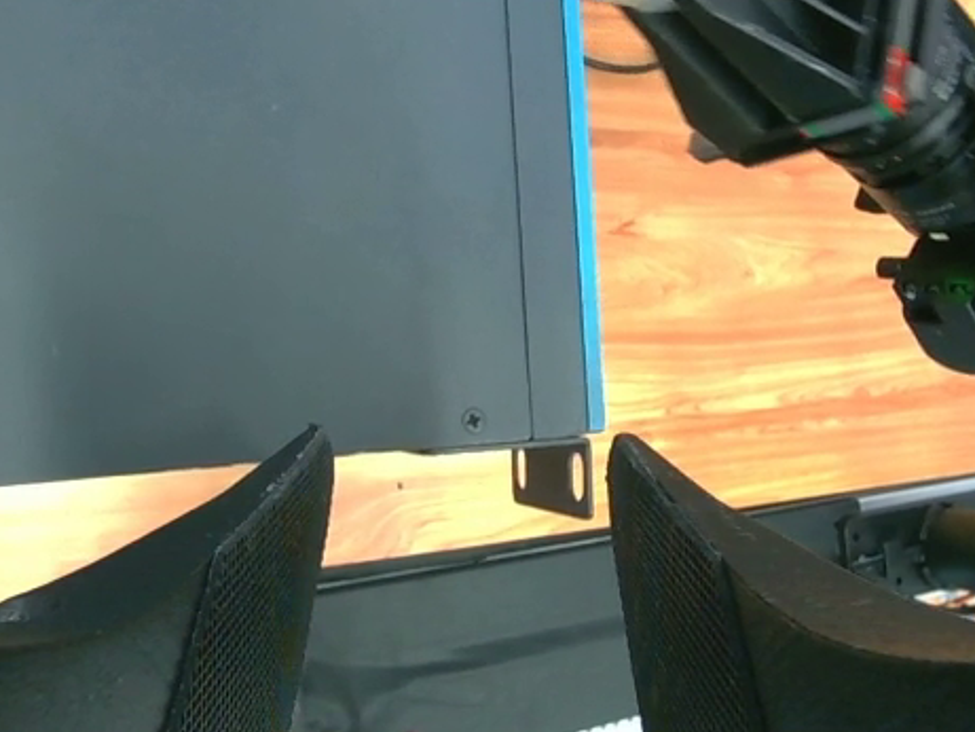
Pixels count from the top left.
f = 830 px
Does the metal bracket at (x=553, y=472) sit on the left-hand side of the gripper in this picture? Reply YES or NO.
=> NO.
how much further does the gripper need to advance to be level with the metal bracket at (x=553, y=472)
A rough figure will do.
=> 3 cm.
